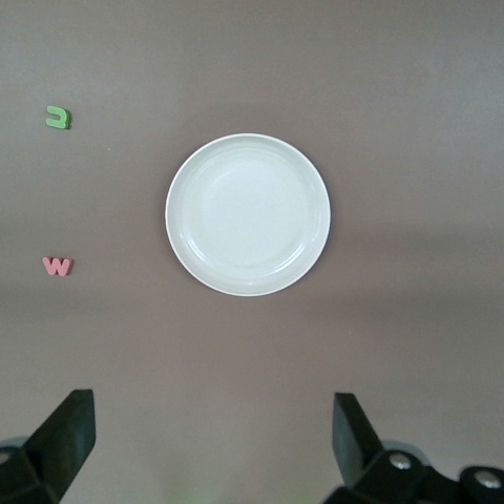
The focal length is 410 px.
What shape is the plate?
The plate is round.

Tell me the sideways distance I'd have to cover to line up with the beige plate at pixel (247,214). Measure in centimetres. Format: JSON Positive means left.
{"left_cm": -1.8}

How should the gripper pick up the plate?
Grip it gently by the rim and keep it level while lifting.

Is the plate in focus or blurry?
In focus

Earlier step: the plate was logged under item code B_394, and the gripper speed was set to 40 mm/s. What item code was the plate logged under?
The plate was logged under item code B_394.

